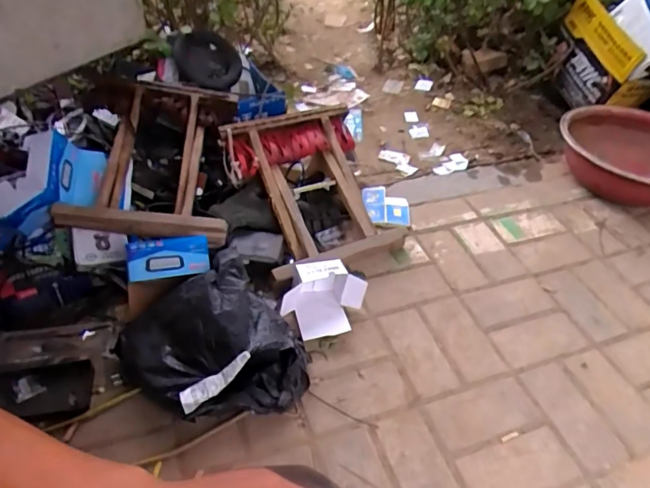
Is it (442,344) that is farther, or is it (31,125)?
(31,125)

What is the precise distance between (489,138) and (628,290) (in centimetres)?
66.5

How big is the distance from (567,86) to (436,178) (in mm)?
636

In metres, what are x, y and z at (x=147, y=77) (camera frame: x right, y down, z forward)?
(-0.472, -0.443, 1.271)

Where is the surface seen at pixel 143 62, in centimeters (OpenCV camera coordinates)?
(-57.7, -57.9, 151.9)

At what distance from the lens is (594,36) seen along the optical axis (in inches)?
55.84

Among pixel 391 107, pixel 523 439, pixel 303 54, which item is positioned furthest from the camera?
pixel 303 54

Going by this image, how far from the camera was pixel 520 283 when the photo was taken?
3.429 ft

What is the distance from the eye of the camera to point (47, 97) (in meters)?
1.159

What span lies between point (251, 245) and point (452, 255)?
463mm

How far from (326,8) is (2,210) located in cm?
205.5

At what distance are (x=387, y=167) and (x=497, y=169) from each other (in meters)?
0.316

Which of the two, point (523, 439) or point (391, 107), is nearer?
point (523, 439)

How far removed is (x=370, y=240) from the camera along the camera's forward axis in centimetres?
102.4

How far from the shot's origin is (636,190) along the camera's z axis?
1.217 meters

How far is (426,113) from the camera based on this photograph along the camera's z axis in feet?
5.359

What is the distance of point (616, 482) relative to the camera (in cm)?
74.6

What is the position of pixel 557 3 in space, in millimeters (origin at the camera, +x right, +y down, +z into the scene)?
(757, -783, 1552)

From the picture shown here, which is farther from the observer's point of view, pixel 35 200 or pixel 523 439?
pixel 35 200

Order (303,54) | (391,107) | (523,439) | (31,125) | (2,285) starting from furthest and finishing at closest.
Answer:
(303,54)
(391,107)
(31,125)
(2,285)
(523,439)

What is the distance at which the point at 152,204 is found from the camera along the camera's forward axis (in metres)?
1.037

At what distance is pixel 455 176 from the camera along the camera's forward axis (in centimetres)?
134.4

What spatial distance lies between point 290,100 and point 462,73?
0.657m
